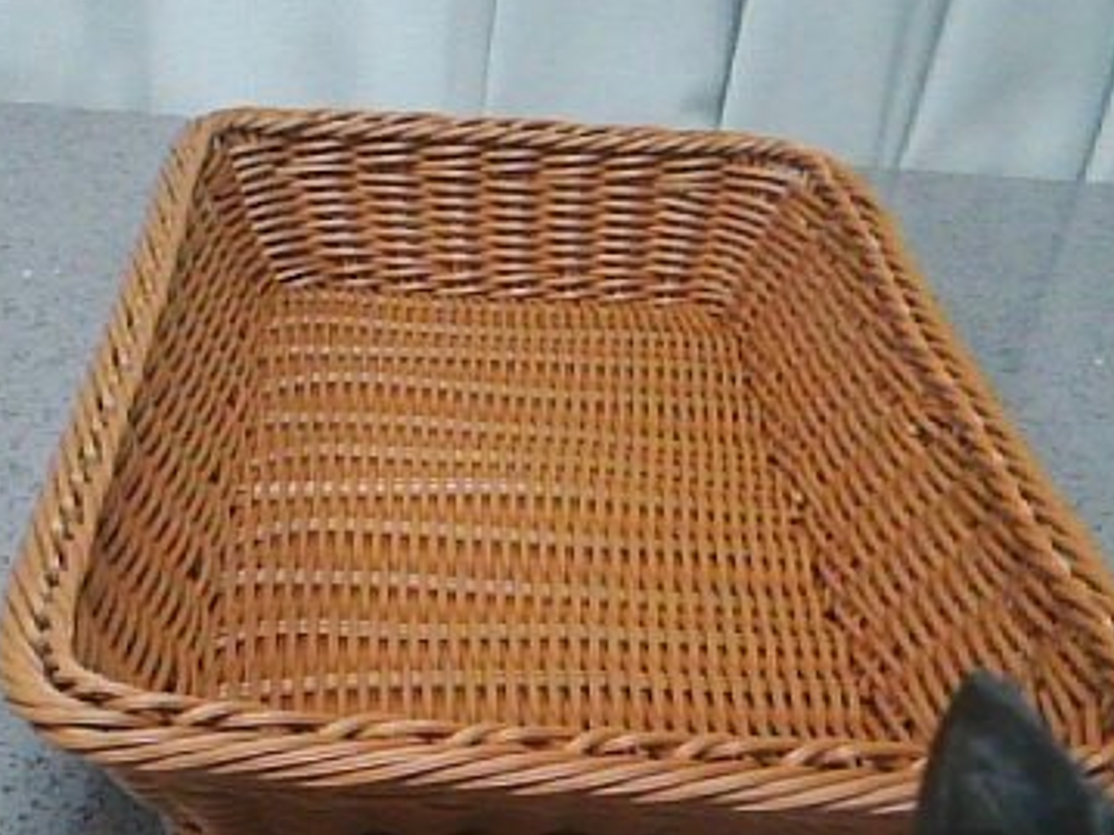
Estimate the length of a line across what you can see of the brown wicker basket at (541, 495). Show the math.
Real size ≈ 24.0 cm
Opposite edges: (43, 488), (1058, 500)
Apparent size = √((1058 - 43)² + (500 - 488)²) = 1015 px
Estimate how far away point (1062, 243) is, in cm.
68.3
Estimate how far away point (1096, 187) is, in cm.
74.8
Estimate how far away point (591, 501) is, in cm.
45.6
